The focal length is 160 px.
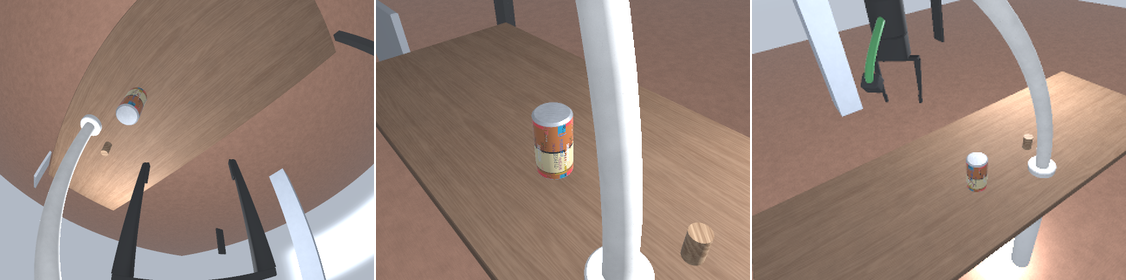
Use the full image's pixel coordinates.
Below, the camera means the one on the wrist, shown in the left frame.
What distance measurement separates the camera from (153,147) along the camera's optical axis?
64.1 cm

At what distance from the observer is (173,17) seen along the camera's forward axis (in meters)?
0.349

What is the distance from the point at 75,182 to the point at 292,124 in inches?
72.75

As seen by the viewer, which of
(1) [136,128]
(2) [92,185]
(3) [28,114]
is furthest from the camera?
(3) [28,114]

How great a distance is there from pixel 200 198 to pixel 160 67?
197.9 cm

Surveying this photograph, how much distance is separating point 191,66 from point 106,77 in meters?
0.268

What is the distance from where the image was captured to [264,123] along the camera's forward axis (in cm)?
135.2

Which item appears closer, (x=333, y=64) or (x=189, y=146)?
(x=189, y=146)

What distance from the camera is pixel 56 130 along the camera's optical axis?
1.348m

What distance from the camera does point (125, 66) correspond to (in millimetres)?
433

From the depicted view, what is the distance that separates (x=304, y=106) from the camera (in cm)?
122.7

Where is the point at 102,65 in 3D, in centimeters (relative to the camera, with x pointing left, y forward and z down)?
(26.3, 42.3, -23.0)

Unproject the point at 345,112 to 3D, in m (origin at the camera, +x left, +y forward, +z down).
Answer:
(-1.842, 1.245, -0.311)

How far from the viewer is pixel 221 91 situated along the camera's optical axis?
496 mm

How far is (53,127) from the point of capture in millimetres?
1325

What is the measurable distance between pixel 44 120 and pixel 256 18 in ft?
6.357

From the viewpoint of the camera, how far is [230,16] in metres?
0.343

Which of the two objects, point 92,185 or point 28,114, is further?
point 28,114

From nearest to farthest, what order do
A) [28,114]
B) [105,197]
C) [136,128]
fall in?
[136,128]
[105,197]
[28,114]

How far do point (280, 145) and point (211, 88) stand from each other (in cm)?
140.1

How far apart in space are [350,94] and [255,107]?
167.9cm

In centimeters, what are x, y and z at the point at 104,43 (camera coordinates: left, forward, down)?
(24.5, 38.1, -28.1)

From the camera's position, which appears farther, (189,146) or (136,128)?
(189,146)
